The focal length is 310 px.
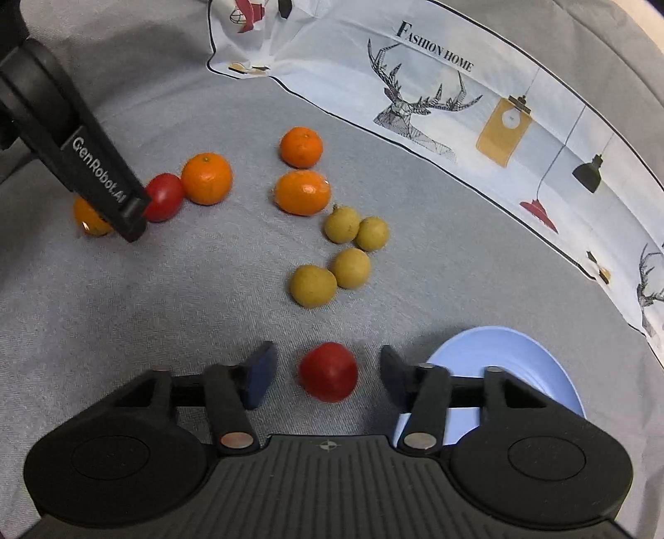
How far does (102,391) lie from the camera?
12.2cm

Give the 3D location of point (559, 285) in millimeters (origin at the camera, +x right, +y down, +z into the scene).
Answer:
(277, 9, 298)

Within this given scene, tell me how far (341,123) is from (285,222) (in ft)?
0.612

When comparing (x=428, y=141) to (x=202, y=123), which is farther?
(x=428, y=141)

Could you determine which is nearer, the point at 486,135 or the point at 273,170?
the point at 273,170

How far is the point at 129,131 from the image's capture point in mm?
229

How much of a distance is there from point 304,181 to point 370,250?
71 mm

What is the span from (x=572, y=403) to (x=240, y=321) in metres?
0.265

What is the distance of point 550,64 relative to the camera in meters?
0.296

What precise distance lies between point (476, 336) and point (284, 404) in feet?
0.426

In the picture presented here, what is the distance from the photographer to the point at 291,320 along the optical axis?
18.4 centimetres

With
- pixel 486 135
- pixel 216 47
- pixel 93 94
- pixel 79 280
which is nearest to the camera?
pixel 79 280

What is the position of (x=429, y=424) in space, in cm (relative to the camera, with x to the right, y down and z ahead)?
(2.3, 3.4, 6.4)

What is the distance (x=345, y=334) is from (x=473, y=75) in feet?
1.430

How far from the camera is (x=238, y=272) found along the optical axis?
0.191m

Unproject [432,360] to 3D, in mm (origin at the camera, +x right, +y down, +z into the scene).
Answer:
(58, 46, 163)

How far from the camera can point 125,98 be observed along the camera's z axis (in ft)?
0.836

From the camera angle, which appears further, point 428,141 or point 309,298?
point 428,141

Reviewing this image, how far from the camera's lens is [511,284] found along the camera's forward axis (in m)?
0.268

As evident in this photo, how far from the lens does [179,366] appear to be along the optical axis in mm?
146

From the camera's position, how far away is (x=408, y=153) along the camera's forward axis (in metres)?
0.341

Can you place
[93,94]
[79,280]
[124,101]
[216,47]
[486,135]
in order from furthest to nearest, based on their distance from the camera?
[486,135] > [216,47] > [124,101] > [93,94] > [79,280]

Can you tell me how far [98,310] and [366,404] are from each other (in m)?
0.165
